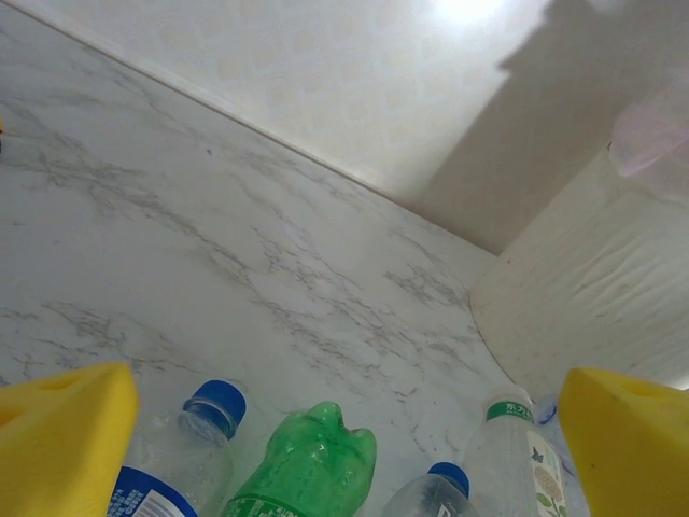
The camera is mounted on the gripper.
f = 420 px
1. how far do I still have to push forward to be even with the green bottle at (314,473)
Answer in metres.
0.062 metres
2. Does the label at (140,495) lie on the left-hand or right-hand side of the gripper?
left
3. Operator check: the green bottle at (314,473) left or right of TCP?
left
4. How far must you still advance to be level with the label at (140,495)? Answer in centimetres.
2.4 centimetres
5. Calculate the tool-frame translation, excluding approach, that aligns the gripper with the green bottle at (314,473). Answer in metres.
0.016 metres left, then 0.127 metres down
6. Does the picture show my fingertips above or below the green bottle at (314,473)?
above
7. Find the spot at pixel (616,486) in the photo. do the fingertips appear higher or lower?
higher
